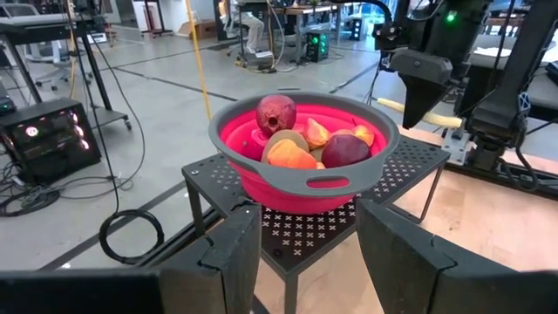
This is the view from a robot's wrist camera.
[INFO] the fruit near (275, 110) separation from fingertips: 20.4 centimeters
